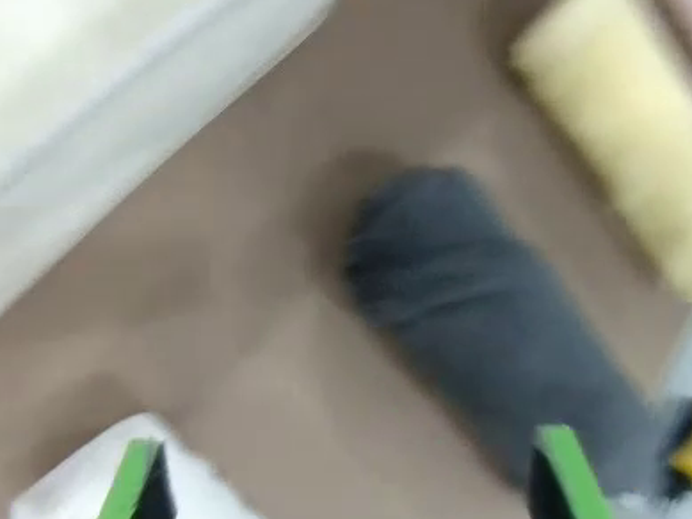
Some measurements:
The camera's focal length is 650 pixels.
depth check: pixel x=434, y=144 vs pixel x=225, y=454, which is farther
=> pixel x=434, y=144
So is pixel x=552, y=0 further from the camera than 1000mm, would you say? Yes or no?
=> no
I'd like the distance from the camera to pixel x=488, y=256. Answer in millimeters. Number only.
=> 277
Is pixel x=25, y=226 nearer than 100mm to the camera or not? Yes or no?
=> no
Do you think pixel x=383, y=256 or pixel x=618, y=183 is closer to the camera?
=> pixel x=383, y=256
